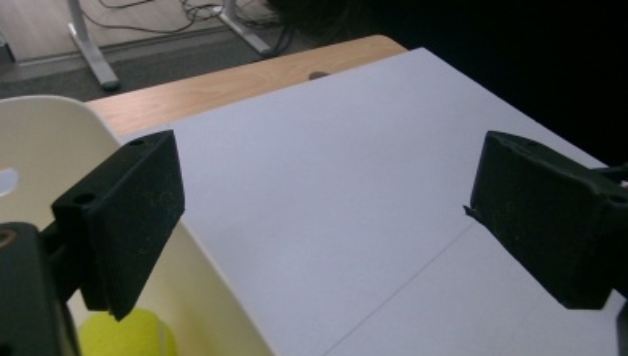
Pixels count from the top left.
<question>The yellow ball at (x=128, y=342) is how far from the camera, in feet? Digits only. If it isn't there, say "none".</question>
<answer>0.7</answer>
<question>What's the camera's distance to pixel (x=491, y=29), in feet? Digits only.</question>
<answer>3.8</answer>
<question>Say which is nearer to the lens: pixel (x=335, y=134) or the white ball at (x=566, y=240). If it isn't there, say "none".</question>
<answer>none</answer>
<question>Pixel (x=47, y=85) and pixel (x=21, y=11): which of them is farther from the lens?</question>
<answer>pixel (x=21, y=11)</answer>
